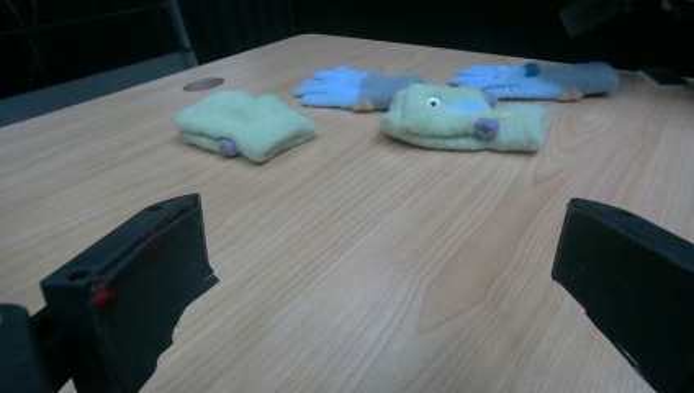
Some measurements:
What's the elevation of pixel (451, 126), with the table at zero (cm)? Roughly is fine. Its height is 2 cm.
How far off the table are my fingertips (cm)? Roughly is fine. The tips are 6 cm up.
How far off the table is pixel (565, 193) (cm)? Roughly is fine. It's 0 cm up.
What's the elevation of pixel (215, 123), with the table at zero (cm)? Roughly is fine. It's 2 cm up.
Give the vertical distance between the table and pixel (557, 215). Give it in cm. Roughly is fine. Its height is 0 cm.
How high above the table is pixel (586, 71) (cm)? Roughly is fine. Its height is 2 cm.
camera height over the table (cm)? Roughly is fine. The camera is at 13 cm.
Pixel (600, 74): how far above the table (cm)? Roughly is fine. Its height is 2 cm.
